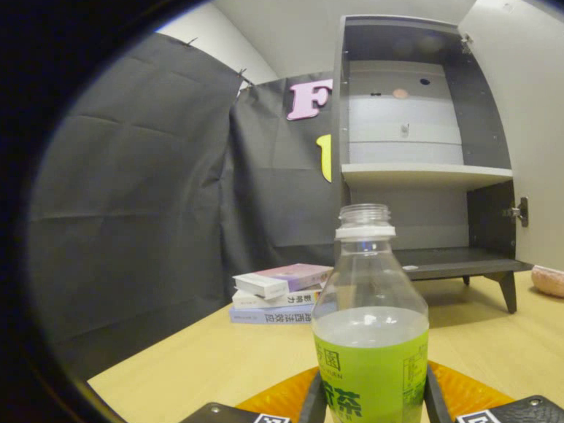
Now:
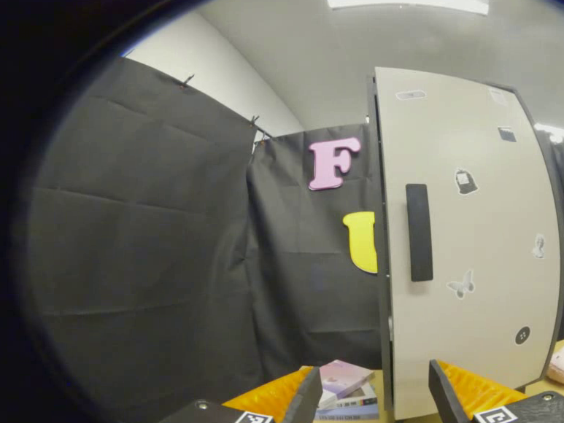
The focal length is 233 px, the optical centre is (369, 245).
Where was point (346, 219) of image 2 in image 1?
[319, 141]
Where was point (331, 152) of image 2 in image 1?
[310, 91]
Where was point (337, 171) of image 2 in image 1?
[314, 104]
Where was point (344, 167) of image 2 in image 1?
[321, 101]
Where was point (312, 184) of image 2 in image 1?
[290, 115]
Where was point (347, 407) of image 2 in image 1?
[300, 303]
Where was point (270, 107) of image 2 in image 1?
[253, 62]
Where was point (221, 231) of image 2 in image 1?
[200, 153]
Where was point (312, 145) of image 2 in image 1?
[293, 86]
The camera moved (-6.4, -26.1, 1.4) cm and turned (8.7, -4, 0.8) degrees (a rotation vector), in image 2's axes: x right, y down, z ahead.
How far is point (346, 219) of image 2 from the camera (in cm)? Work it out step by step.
In image 1: (319, 141)
Lens distortion: too large to triangulate
Depth ≈ 105.4 cm
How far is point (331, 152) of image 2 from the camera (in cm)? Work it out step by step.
In image 1: (310, 91)
Lens distortion: too large to triangulate
Depth ≈ 115.2 cm
